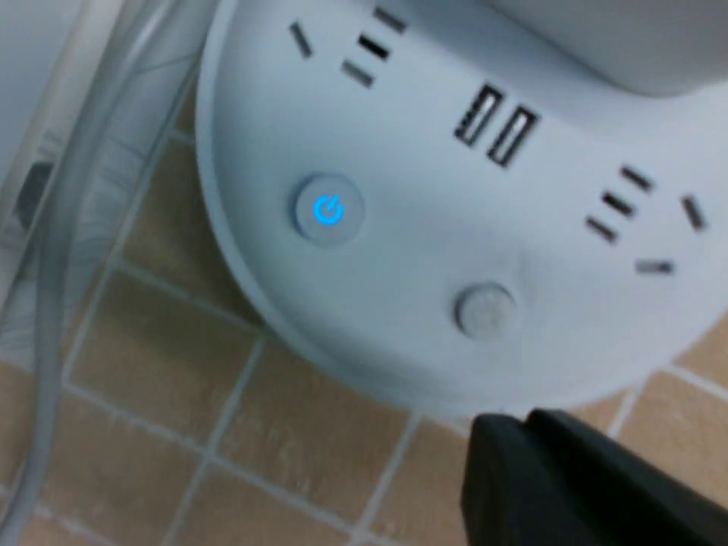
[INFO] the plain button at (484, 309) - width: 13 mm
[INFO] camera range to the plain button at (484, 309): 153 mm
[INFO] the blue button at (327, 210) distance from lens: 152 mm
